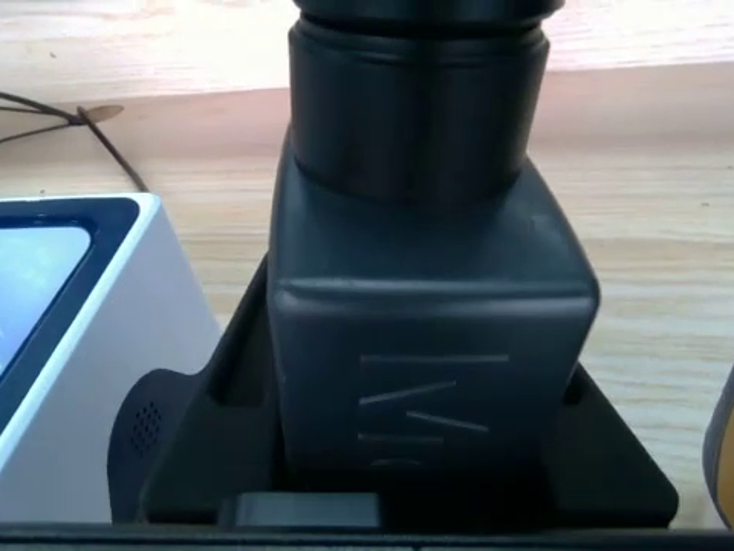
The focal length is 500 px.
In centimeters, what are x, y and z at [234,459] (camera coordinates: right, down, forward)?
(-1.9, 2.6, 6.9)

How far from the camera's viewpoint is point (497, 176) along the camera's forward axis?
67mm

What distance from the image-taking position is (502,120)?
0.062 meters

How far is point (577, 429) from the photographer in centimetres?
7.9

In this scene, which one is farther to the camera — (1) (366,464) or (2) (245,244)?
(2) (245,244)

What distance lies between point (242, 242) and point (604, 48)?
0.269 meters

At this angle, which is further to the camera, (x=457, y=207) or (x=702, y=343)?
(x=702, y=343)

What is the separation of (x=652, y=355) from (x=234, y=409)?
145 mm

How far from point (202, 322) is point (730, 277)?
193 mm

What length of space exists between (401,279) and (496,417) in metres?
0.025

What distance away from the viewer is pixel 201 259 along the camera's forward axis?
0.820ft

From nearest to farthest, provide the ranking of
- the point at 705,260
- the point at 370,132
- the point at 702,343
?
1. the point at 370,132
2. the point at 702,343
3. the point at 705,260

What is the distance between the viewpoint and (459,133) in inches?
2.38

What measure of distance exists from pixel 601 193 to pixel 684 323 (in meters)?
0.087

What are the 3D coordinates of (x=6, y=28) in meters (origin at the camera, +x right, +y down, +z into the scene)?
(-0.313, -0.215, 0.411)

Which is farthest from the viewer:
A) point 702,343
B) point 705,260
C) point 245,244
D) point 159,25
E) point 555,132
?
point 159,25

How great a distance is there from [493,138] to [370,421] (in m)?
0.040

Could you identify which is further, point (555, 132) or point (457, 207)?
point (555, 132)

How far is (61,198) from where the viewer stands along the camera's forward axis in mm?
149

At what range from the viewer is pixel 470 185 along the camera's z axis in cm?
6.5

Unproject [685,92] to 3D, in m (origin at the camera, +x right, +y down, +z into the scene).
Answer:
(0.195, -0.112, 0.312)

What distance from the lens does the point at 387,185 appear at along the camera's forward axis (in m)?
0.064

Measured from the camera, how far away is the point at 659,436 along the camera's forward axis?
0.144 m
